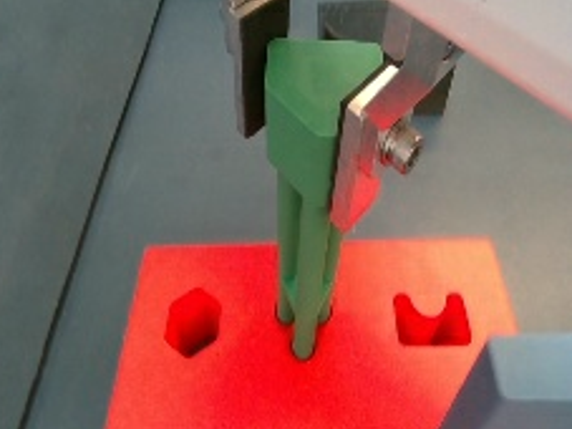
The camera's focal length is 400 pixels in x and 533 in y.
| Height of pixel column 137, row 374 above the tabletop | 1.9 inches |
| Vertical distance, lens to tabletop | 10.2 inches |
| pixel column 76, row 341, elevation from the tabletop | 0.0 inches |
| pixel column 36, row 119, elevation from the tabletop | 2.2 inches |
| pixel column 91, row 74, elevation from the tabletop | 1.5 inches |
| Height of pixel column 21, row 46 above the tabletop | 3.1 inches |
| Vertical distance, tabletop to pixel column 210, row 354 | 1.9 inches |
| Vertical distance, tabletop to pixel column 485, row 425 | 5.1 inches |
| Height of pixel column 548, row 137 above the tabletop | 0.0 inches |
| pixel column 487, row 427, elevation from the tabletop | 5.1 inches |
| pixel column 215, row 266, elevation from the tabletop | 2.0 inches |
